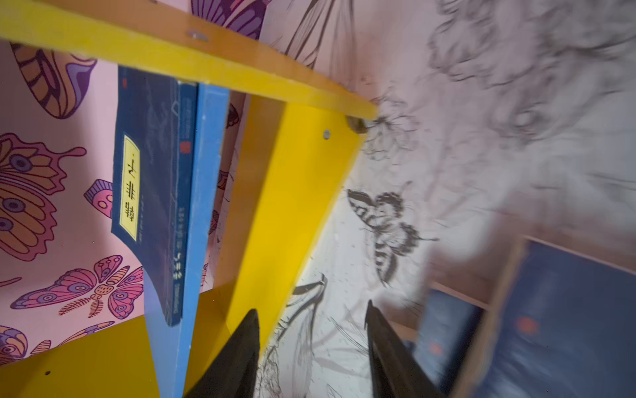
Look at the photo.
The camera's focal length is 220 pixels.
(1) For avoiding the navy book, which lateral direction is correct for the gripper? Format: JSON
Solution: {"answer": "right"}
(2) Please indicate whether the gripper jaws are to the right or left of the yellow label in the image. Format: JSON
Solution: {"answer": "right"}
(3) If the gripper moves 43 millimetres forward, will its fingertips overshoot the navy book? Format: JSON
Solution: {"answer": false}
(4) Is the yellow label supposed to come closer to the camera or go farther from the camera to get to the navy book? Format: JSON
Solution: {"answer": "closer"}
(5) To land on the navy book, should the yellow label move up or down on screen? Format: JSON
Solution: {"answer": "up"}
